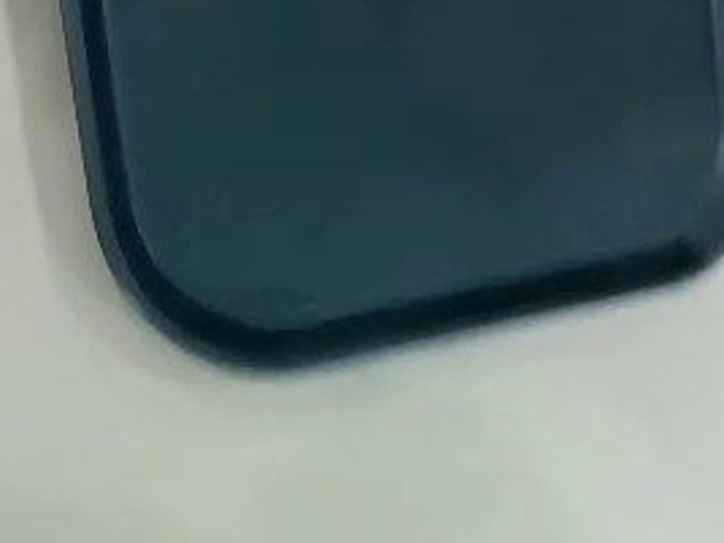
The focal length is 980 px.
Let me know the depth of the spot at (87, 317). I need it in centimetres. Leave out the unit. 27.7
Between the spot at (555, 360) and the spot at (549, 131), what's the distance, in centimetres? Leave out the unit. 8.4
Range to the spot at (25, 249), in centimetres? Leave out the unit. 26.7
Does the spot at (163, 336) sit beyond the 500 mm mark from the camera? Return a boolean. false
